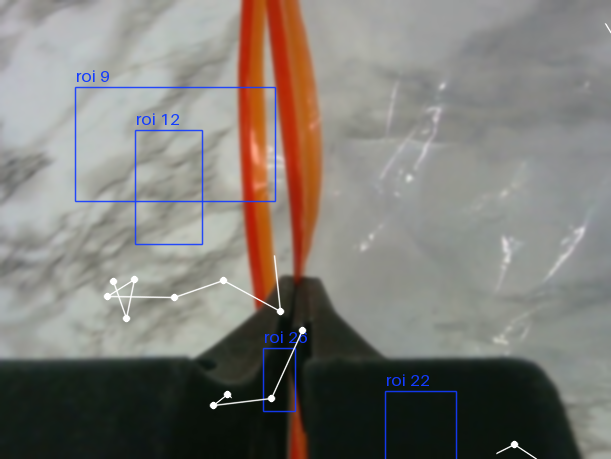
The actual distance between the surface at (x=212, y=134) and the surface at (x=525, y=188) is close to twenty centimetres.
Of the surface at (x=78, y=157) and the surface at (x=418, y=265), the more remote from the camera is the surface at (x=78, y=157).
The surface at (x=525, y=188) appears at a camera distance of twenty-three centimetres.
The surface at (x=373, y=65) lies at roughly twenty-five centimetres from the camera.
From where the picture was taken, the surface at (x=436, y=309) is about twenty-six centimetres away.
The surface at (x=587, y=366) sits twenty-four centimetres from the camera.
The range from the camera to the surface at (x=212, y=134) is twenty-nine centimetres.
